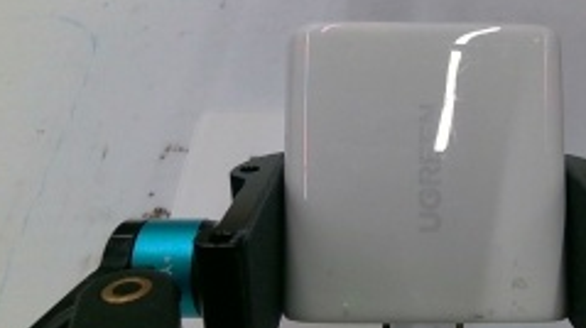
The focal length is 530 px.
[INFO] gripper opening for the white USB wall charger: 1.6 inches.
[INFO] the white USB wall charger z distance from camera: 3.1 inches.
